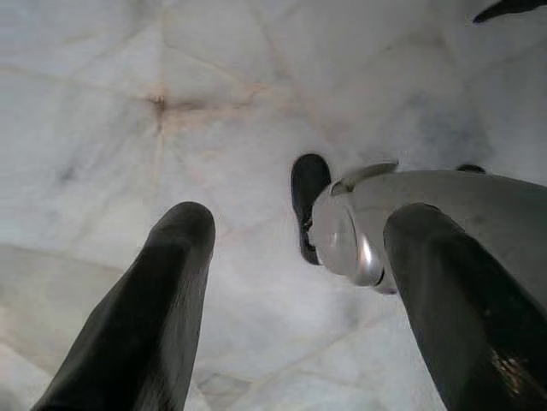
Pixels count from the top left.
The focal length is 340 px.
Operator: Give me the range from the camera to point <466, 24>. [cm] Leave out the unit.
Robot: 55.1
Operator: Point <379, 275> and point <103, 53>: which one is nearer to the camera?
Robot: point <379, 275>
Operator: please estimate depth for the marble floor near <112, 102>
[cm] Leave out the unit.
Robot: 58.0
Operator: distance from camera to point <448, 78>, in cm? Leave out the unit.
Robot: 56.5
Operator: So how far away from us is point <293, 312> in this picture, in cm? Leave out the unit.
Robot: 63.0
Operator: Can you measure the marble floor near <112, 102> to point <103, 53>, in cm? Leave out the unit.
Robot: 8.0
